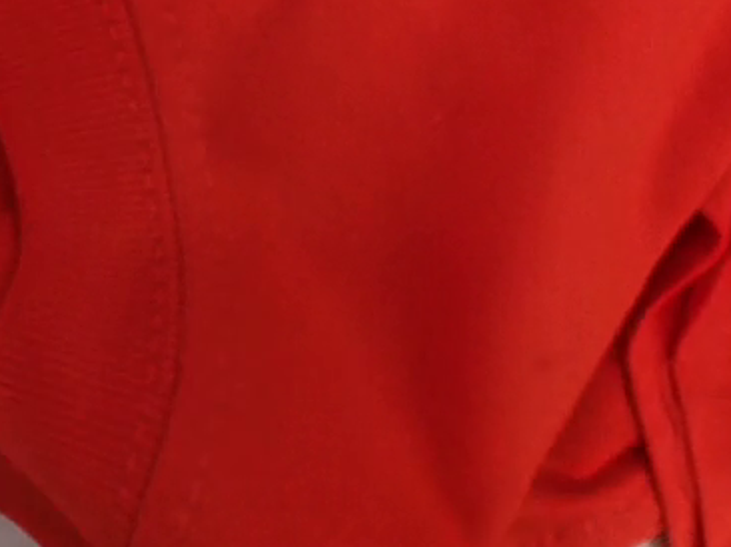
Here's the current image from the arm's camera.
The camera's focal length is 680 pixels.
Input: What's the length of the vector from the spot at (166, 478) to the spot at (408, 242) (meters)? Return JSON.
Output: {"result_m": 0.038}
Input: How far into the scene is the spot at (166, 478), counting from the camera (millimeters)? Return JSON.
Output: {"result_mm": 74}
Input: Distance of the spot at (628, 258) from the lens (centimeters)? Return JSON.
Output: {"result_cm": 8.0}
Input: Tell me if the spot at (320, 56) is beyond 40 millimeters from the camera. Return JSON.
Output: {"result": true}
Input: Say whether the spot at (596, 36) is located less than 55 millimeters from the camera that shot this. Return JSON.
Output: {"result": false}
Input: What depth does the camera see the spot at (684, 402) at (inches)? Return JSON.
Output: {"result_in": 3.9}
